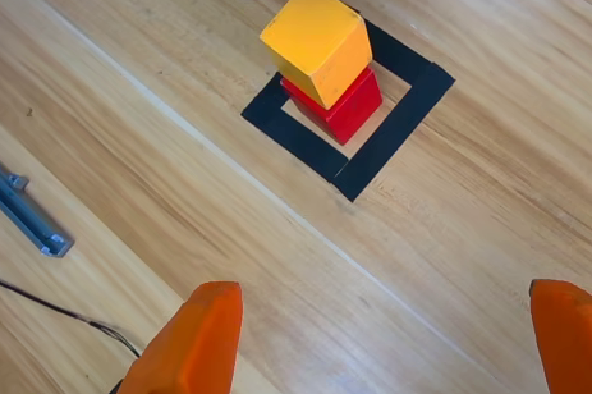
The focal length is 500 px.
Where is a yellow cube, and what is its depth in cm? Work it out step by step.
Position in the image: (317, 39)
Edge pixels: (280, 10), (357, 75)
Size in pixels = √((357 − 280)² + (75 − 10)²) = 101 px
Real size ≈ 5.1 cm
Depth = focal length × real size / size in pixels = 500 × 5.1 / 101 = 25.2 cm
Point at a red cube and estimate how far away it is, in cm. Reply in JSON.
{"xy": [343, 119], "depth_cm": 30.1}
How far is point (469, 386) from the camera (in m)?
0.292
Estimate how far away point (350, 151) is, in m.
0.324
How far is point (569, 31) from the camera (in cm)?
31.0
